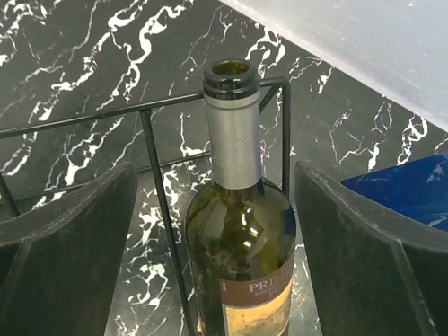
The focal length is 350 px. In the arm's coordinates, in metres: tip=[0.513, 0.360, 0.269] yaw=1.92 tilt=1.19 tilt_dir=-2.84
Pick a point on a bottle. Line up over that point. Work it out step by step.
Bottle: pixel (244, 256)
Where the gripper would land: (200, 194)
Gap right in the image ≈ 0.026 m
Gap up in the image ≈ -0.037 m
Image right, in the arm's axes = (cos(yaw), sin(yaw)) = (cos(1.92), sin(1.92)) = (-0.342, 0.940)
Image up, in the arm's axes = (-sin(yaw), cos(yaw)) = (-0.940, -0.342)
Move = gap right × image right + gap up × image up = 0.026 × (-0.342, 0.940) + (-0.037) × (-0.940, -0.342) = (0.026, 0.037) m
New position = tip + move = (0.513, 0.360) + (0.026, 0.037) = (0.539, 0.397) m
Distance to move = √(0.026² + 0.037²) = 0.045 m
Lined up to begin with (within 0.02 m)? 0.045 ≥ 0.02, so no
